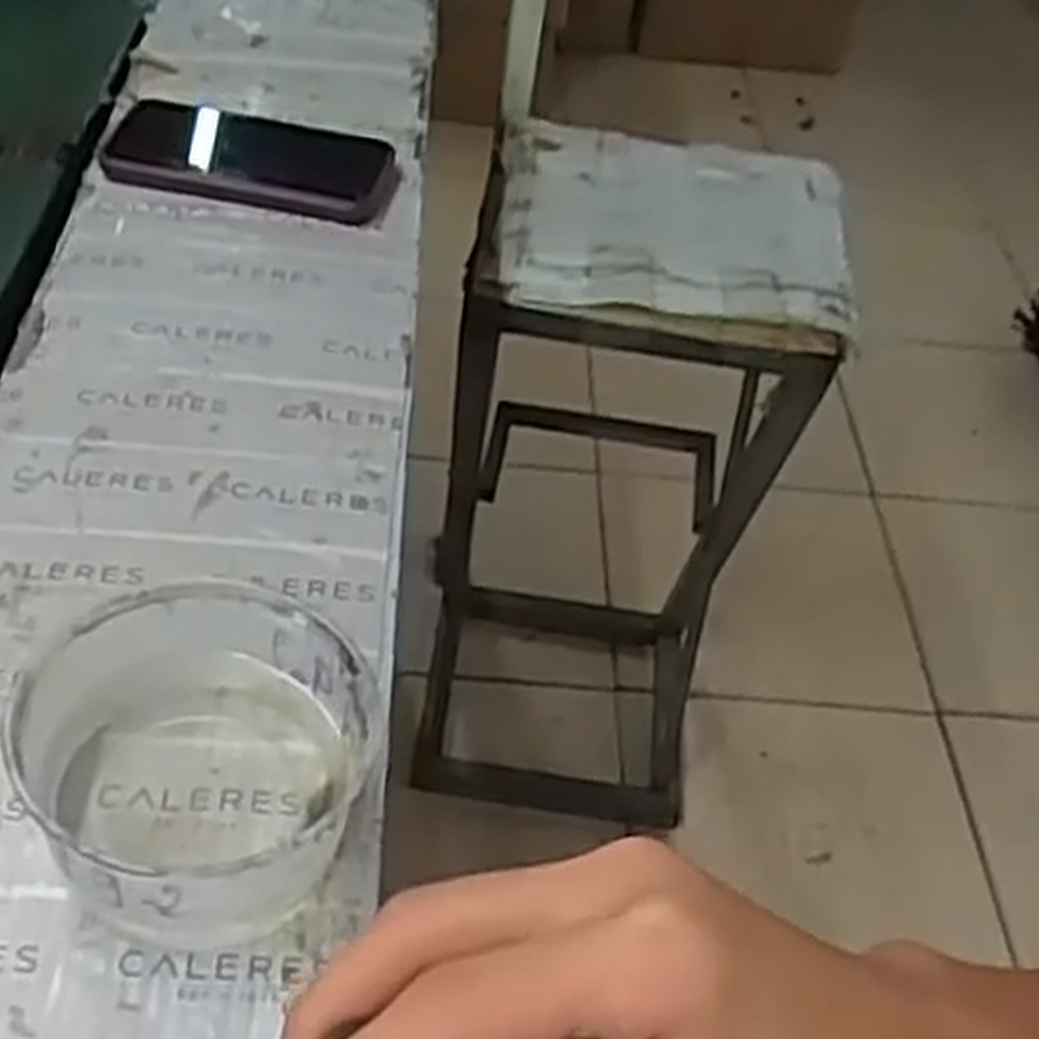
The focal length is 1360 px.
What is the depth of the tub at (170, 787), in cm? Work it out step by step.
Edges: (1, 743), (381, 743)
Physical span ≈ 12.9 cm
Span in the image = 381 - 1 = 380 px
Depth = focal length × physical span / span in the image = 1360 × 12.9 / 380 = 46.2 cm
